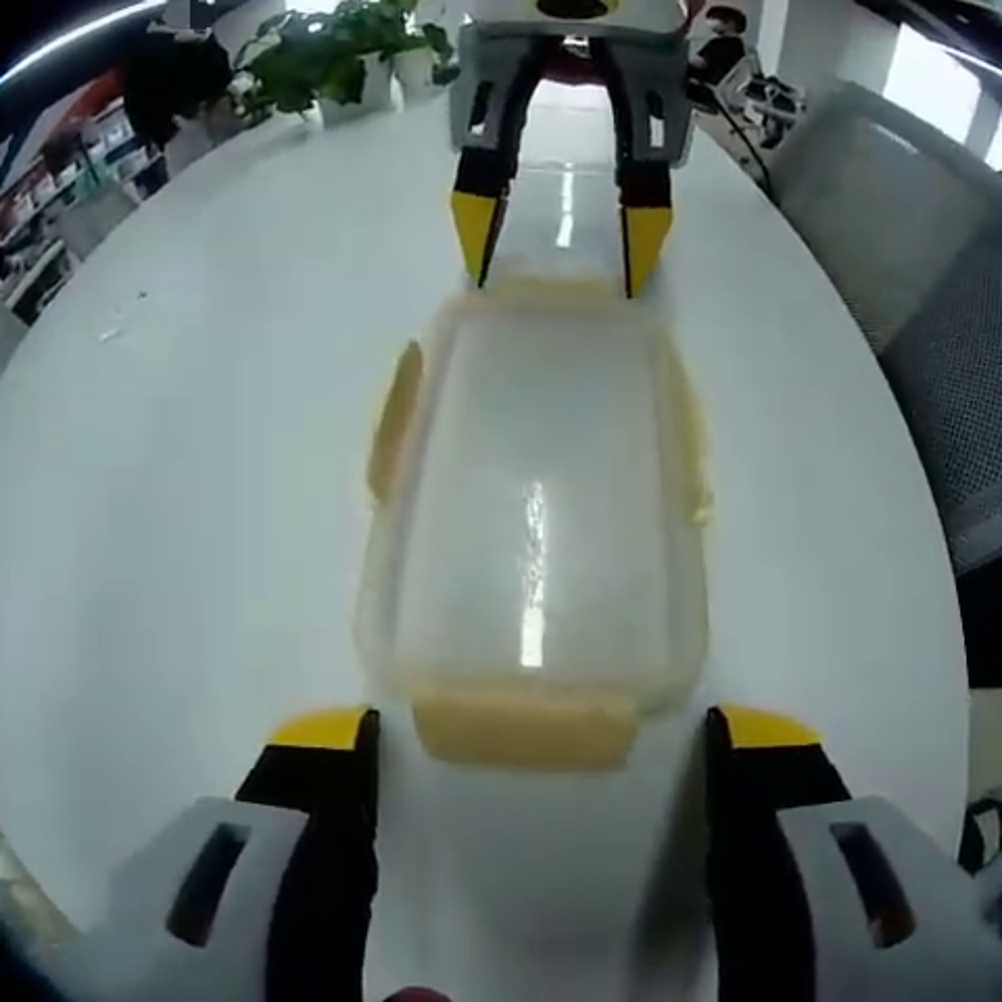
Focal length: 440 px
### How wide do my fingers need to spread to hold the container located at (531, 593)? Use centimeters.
about 11.6 centimeters

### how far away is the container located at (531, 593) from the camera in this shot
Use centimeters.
about 13.8 centimeters

